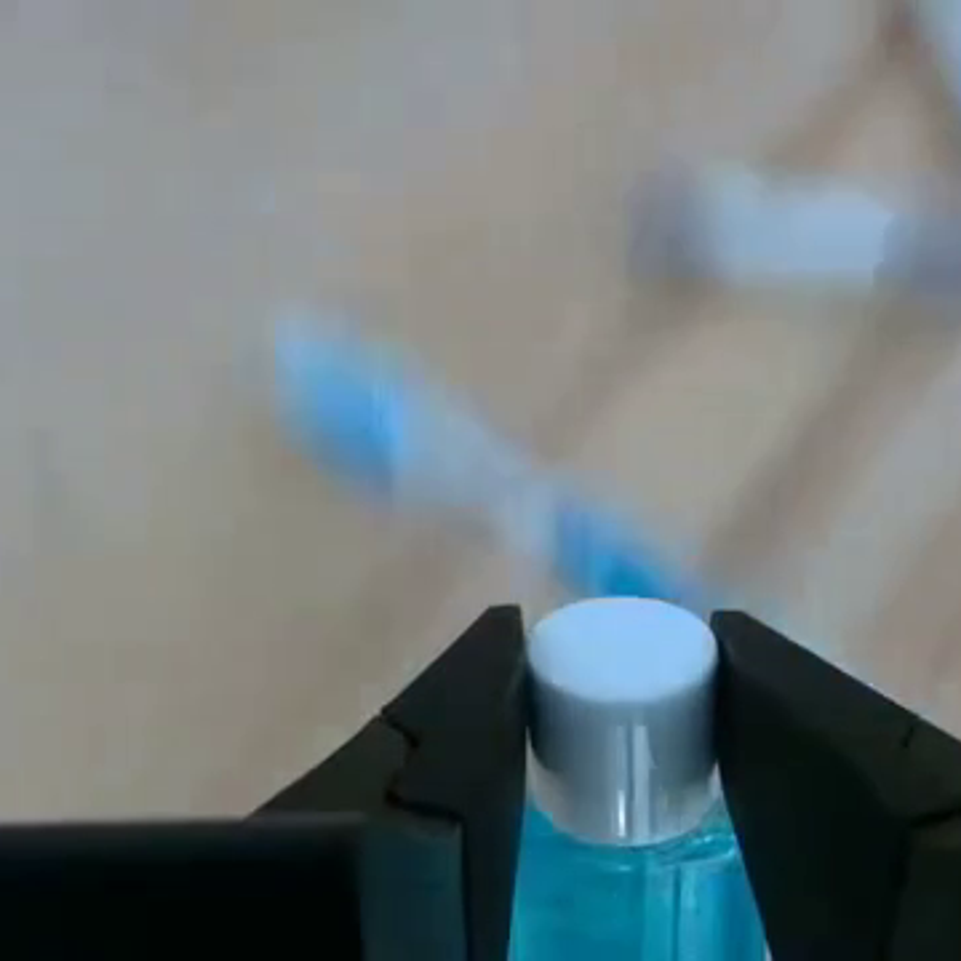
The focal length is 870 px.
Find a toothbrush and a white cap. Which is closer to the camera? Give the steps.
Toothbrush: at (380, 425), depth ≈ 17.4 cm
White cap: at (623, 650), depth ≈ 9.7 cm
Comparison: 9.7 < 17.4
Answer: white cap
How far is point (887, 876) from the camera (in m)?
0.06
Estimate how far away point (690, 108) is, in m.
0.20
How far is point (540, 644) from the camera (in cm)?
9.8
